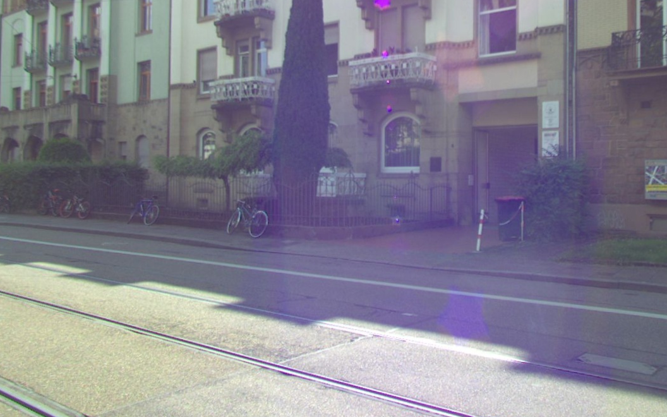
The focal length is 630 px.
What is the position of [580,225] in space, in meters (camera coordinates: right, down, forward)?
(6.25, 0.43, 15.49)

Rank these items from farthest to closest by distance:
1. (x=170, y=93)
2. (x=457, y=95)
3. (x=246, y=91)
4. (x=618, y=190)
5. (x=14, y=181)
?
1. (x=170, y=93)
2. (x=14, y=181)
3. (x=246, y=91)
4. (x=457, y=95)
5. (x=618, y=190)

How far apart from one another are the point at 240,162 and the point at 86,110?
57.2 feet

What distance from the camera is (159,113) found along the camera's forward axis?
31.4m

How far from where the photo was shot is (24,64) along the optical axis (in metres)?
41.6

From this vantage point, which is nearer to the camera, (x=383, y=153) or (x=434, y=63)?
(x=434, y=63)

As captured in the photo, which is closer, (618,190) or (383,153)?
(618,190)

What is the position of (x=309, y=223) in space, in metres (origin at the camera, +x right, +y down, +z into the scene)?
(-0.63, 0.37, 17.29)

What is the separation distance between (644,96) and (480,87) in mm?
4885

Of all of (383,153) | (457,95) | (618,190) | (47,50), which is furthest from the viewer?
(47,50)

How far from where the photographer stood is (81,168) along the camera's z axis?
1092 inches

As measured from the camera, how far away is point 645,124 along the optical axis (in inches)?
633

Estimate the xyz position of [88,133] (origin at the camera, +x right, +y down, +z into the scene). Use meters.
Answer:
(-12.41, -3.76, 33.11)

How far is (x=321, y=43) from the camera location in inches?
685

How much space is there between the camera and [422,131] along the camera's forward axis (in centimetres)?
2020

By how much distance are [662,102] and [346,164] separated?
30.1 feet

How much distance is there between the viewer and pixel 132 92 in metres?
33.0

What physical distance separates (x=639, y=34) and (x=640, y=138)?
280cm

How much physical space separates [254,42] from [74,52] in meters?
14.8

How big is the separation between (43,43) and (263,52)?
68.1ft

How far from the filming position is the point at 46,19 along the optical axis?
38728mm

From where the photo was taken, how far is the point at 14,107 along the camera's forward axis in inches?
1696

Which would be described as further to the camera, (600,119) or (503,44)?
(503,44)
